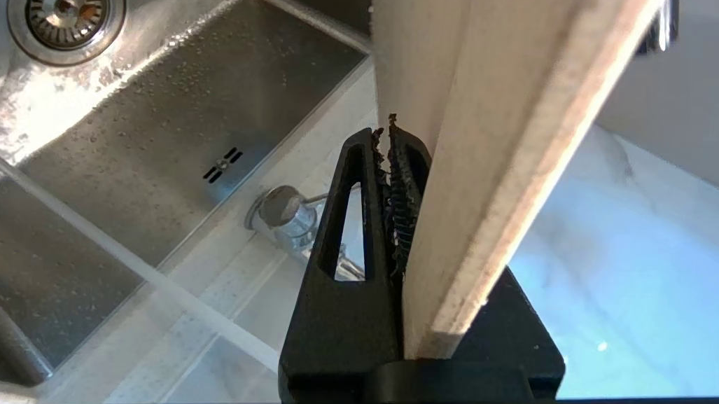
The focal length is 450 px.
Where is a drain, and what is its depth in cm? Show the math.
Pixel: (66, 9)
Endpoints: (7, 8), (124, 8)
Size in the image = 124 - 7 = 117 px
Physical size ≈ 11.2 cm
Depth = focal length * physical size / size in the image = 450 * 11.2 / 117 = 43.1 cm
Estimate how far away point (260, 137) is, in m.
0.521
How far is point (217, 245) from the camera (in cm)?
48.6
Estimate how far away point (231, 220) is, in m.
0.482
